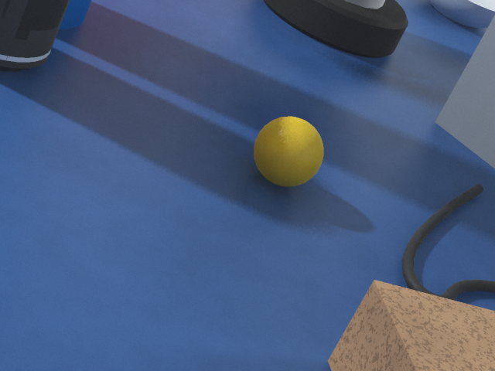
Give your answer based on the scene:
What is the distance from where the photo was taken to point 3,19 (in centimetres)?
67.7

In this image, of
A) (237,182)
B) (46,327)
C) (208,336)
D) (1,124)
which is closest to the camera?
(46,327)

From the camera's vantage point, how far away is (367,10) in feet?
3.322

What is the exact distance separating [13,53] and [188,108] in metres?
0.128

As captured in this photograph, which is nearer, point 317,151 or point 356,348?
point 356,348

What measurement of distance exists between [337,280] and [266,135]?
0.347 feet

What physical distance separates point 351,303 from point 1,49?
249mm

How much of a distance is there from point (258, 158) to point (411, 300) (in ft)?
0.610

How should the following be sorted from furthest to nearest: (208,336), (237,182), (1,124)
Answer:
(237,182)
(1,124)
(208,336)

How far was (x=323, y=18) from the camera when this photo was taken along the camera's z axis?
0.989 metres

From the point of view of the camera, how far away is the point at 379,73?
0.996 m

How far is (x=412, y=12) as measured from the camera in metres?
1.209

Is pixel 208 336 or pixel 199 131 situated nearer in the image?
pixel 208 336

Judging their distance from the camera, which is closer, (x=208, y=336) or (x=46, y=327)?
(x=46, y=327)

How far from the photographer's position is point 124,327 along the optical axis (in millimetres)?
534

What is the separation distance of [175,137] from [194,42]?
0.562 feet

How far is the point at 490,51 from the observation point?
91.3cm

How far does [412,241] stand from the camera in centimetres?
72.4

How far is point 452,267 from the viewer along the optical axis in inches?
28.80

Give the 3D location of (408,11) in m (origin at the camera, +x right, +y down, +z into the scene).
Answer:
(0.164, -0.178, 1.208)

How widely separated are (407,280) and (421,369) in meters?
0.179

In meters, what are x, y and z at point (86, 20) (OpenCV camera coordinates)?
(-0.112, -0.115, 0.825)

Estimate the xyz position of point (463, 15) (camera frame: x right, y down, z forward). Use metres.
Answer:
(0.223, -0.175, 1.225)
